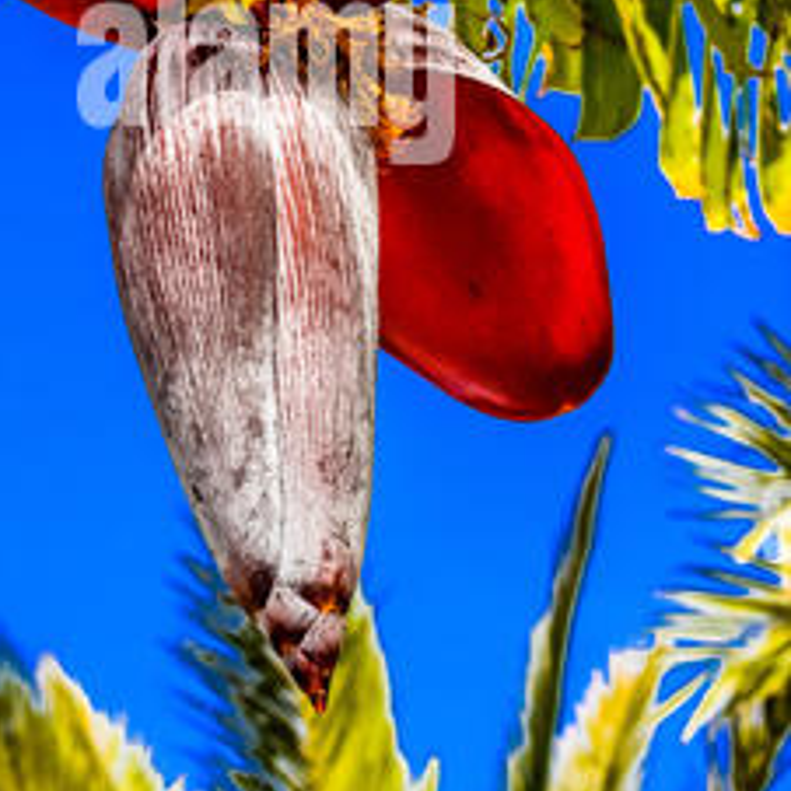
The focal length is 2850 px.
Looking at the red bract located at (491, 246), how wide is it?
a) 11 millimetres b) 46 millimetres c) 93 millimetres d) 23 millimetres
c
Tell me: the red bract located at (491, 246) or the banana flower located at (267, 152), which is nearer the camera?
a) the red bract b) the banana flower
b
